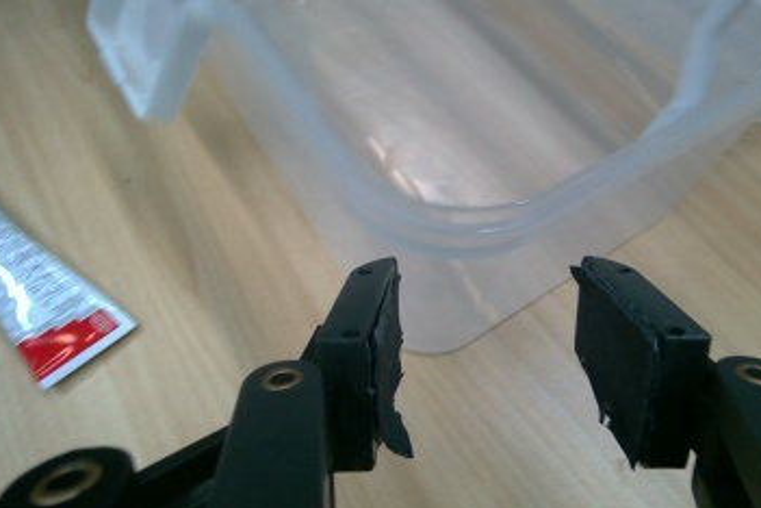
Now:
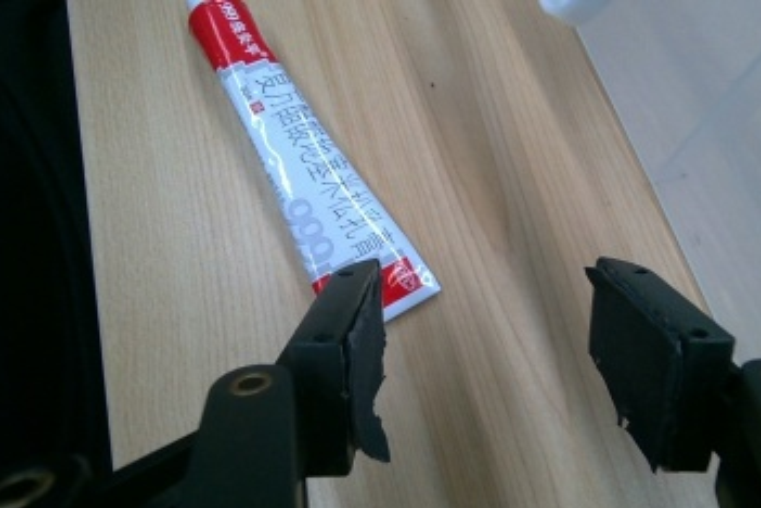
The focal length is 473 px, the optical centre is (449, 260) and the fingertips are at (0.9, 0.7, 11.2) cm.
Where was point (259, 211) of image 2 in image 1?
out of view
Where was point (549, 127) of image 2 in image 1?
[224, 191]
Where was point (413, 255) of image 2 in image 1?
[111, 305]
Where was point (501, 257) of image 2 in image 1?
[190, 291]
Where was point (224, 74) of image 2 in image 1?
out of view
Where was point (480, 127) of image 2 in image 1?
[168, 202]
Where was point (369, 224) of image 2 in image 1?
[67, 290]
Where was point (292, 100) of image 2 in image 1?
out of view
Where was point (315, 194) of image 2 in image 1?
[11, 279]
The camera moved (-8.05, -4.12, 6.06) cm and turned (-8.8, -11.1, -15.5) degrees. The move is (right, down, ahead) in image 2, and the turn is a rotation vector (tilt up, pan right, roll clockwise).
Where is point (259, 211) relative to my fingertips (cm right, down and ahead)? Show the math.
Same point in image 1: out of view, so can't triangulate
Estimated depth ≈ 15.0 cm
Right of the camera = (x - centre x) * depth / focal length = (259 - 449) * 15.0 / 473 = -6.0 cm
Down from the camera = (y - centre y) * depth / focal length = (211 - 260) * 15.0 / 473 = -1.6 cm
From the fingertips = (right, down, depth) - fingertips = (-6.0, -1.6, 15.0) - (0.9, 0.7, 11.2) = (-6.9, -2.3, 3.8) cm
Would the fingertips close on that exact spot? no
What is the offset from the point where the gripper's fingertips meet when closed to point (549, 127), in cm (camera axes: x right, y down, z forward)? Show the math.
Same point in image 1: (224, 191)
Lens distortion: small
Without the rotation = (224, 191) rotated by (8.8, 11.1, 15.5) degrees = (355, 77)
Disparity in x = 355 - 549 = -194 px
Pixels from centre = 355 - 449 = -94 px
Depth = (focal length * move right - pixels from centre * move ahead) / disparity = (473 * (-8.05) - (-94) * 6.06) / (-194) = (-3807.65 - (-569.64)) / (-194) = -3238.01 / (-194) = 16.7 cm
Right of the camera = (x - centre x) * depth / focal length = (549 - 449) * 16.7 / 473 = 3.5 cm
Down from the camera = (y - centre y) * depth / focal length = (127 - 260) * 16.7 / 473 = -4.7 cm
From the fingertips = (right, down, depth) - fingertips = (3.5, -4.7, 16.7) - (0.9, 0.7, 11.2) = (2.6, -5.4, 5.5) cm
Would the fingertips close on that exact spot? no
